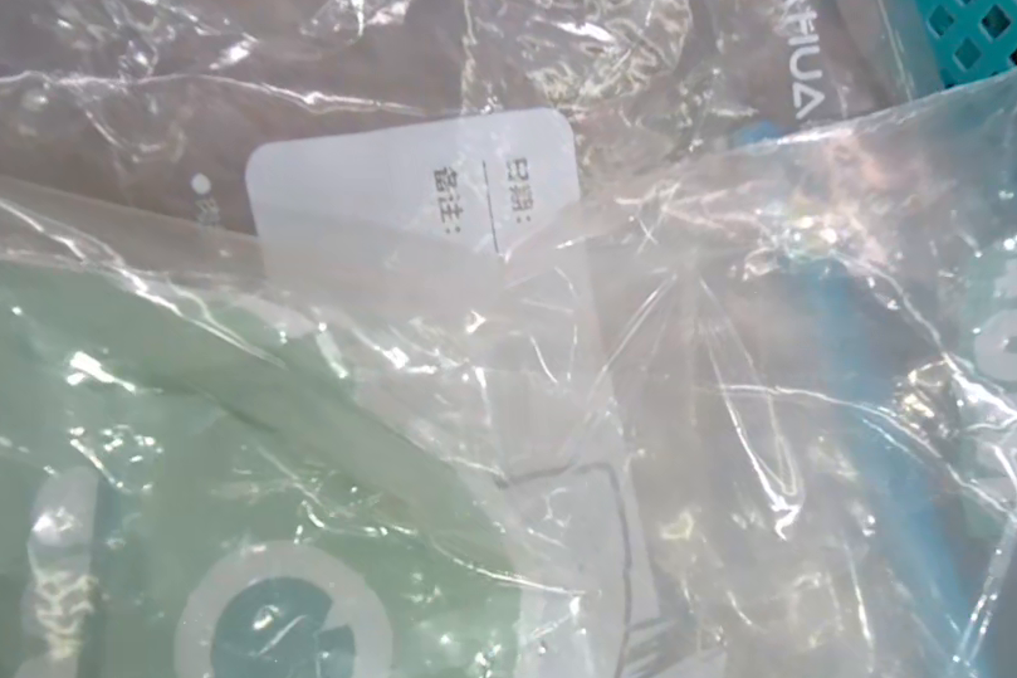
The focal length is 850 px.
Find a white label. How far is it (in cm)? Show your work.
Position in the image: (463, 180)
Edge pixels: (253, 216), (578, 172)
Size in pixels = √((578 − 253)² + (216 − 172)²) = 328 px
Physical size ≈ 7.2 cm
Depth = focal length × physical size ÷ size in pixels = 850 × 7.2 ÷ 328 = 18.7 cm
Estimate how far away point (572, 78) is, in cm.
20.6
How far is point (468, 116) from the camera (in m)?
0.197
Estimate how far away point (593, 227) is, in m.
0.194
